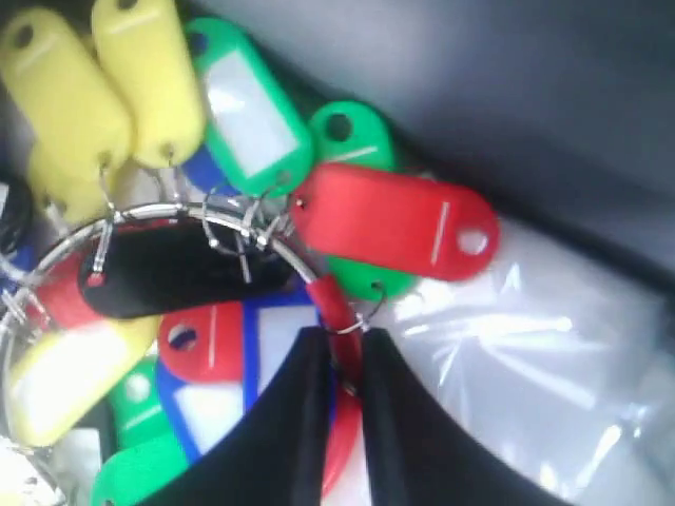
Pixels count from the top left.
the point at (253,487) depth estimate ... 6.2 cm
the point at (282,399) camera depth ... 8.6 cm
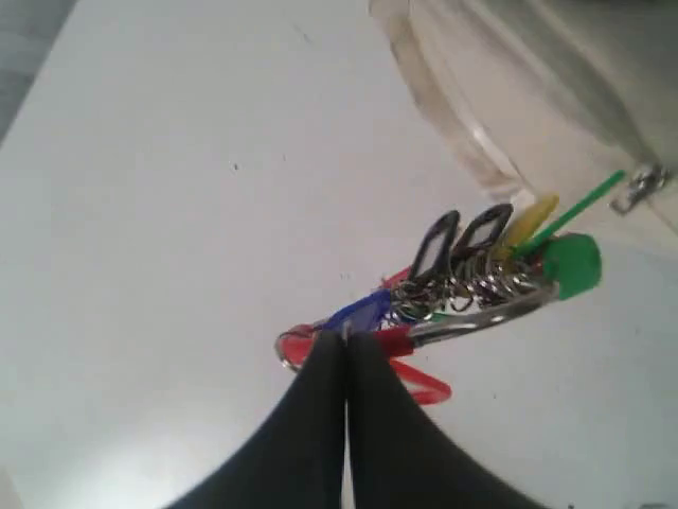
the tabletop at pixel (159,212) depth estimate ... 52.8 cm
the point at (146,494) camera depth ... 55.6 cm
